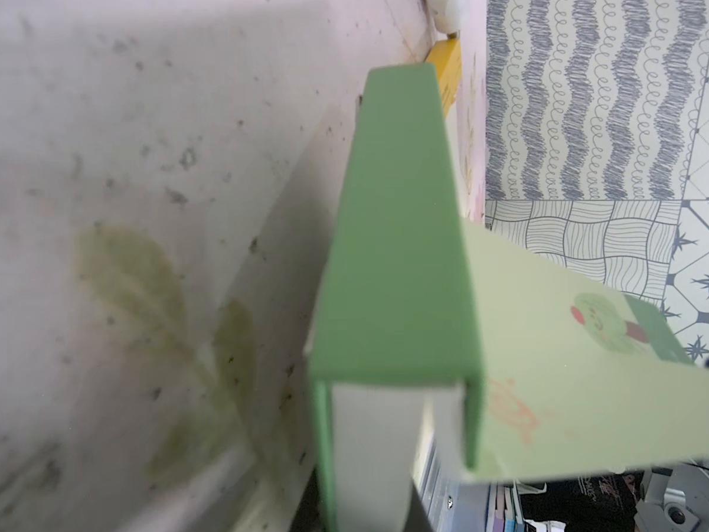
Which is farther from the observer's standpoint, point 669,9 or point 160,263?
point 669,9

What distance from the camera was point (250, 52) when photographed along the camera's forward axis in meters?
0.087

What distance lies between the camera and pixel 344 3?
0.420ft

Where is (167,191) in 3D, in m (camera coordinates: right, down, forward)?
(-0.033, -0.012, 0.070)

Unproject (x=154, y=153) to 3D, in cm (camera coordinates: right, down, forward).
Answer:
(-3.4, -1.8, 6.7)

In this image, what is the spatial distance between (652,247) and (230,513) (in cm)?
70.2

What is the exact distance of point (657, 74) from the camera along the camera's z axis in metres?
0.514

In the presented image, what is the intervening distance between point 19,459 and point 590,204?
2.280 feet

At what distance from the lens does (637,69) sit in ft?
1.705

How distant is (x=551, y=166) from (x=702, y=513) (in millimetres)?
667

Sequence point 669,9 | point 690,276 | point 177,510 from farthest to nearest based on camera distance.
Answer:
point 690,276 > point 669,9 > point 177,510

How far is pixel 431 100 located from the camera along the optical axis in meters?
0.083

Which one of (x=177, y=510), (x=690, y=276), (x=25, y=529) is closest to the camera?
(x=25, y=529)

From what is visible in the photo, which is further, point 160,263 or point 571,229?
point 571,229

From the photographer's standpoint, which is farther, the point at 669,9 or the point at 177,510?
the point at 669,9

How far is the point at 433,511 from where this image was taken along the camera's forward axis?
0.296m

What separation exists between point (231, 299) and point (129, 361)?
0.026 metres

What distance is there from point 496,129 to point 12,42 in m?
0.644

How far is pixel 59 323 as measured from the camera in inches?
2.19

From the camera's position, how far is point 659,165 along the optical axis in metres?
0.553

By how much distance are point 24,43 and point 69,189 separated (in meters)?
0.017

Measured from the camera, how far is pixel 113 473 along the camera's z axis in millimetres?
65

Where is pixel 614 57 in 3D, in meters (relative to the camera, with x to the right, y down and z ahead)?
(0.347, -0.261, 0.524)
